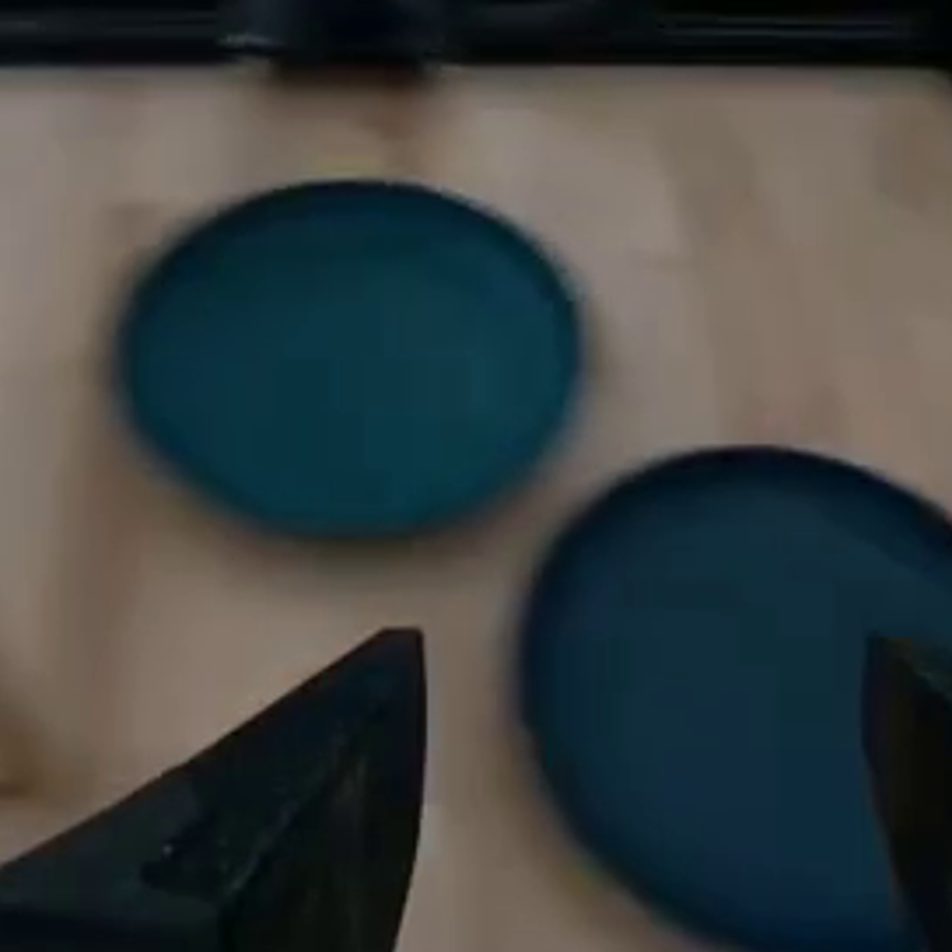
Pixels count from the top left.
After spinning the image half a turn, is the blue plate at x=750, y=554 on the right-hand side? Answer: no
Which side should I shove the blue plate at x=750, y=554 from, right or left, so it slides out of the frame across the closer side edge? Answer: left
